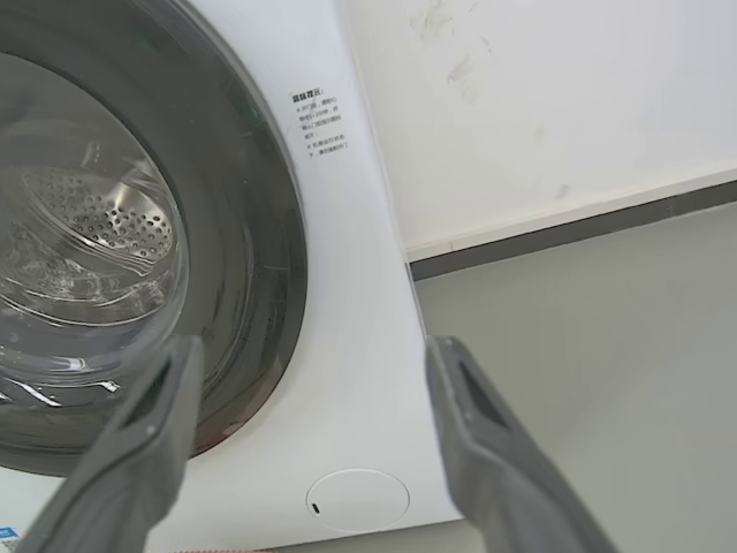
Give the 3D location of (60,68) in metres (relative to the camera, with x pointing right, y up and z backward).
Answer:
(-0.205, 0.139, -0.372)

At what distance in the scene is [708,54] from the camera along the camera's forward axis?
99.1cm

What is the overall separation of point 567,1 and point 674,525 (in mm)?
752

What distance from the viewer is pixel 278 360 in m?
0.465

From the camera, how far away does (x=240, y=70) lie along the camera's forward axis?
0.373 meters

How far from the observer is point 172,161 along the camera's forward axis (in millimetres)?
402

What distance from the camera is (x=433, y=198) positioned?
3.613ft

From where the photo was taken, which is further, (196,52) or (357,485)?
(357,485)

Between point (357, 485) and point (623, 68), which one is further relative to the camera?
point (623, 68)

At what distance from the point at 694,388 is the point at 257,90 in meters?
0.675

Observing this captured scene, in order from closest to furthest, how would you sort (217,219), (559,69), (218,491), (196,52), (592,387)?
(196,52) → (217,219) → (218,491) → (592,387) → (559,69)

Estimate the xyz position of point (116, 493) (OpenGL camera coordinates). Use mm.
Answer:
(-36, -31, -77)

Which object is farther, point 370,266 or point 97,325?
point 97,325

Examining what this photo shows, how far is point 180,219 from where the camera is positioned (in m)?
0.441

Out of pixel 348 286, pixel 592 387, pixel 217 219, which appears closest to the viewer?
pixel 217 219

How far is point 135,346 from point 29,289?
12.1cm

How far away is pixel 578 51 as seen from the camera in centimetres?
98.0

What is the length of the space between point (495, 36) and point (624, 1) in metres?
0.193

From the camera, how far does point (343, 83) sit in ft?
1.328

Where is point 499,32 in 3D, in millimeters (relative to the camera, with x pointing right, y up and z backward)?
(200, 381, -961)

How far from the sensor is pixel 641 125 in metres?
1.047

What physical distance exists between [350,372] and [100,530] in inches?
18.16

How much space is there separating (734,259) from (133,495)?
3.577 feet
